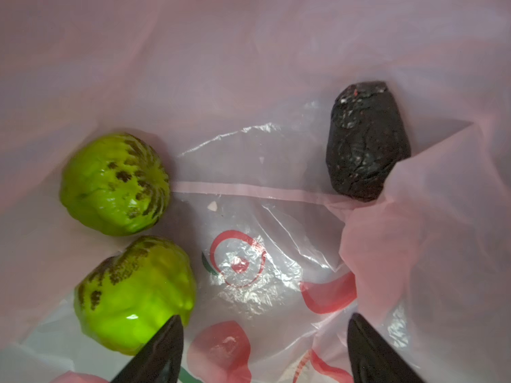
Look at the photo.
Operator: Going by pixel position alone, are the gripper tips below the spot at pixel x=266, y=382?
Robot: no
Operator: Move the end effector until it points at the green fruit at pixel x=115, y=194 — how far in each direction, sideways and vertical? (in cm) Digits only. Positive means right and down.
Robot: [-10.1, -1.8]
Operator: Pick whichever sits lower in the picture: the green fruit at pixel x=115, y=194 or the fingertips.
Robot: the fingertips
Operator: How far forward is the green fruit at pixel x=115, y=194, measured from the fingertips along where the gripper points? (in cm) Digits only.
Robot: 8.4
